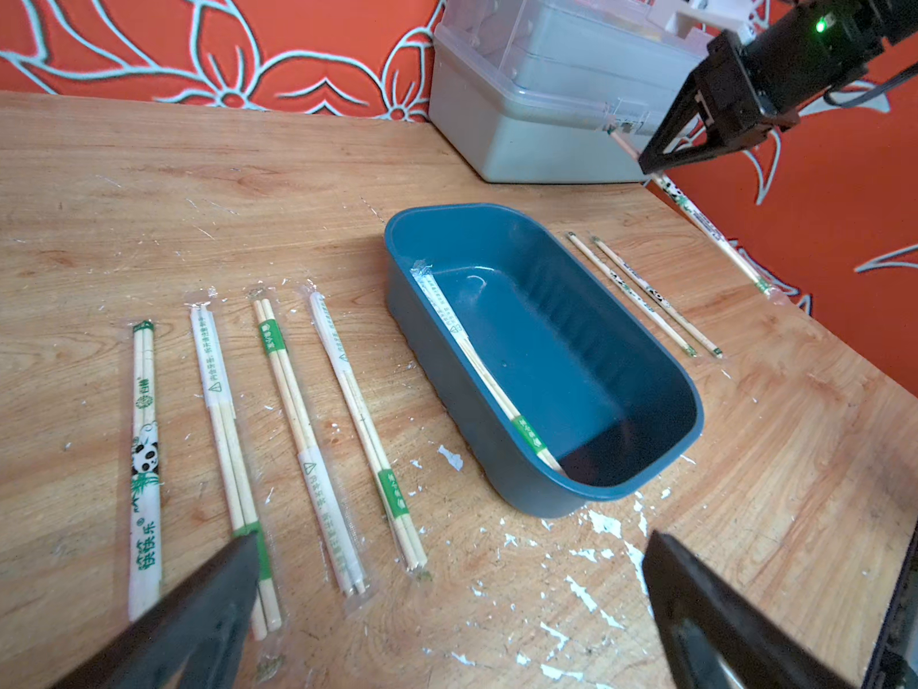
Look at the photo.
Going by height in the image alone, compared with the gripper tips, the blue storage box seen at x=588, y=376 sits higher.
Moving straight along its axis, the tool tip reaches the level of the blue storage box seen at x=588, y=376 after 0.22 m.
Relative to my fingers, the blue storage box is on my right.
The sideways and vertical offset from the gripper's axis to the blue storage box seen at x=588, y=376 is 0.12 m right and 0.09 m down.
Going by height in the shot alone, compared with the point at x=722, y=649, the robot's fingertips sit higher.
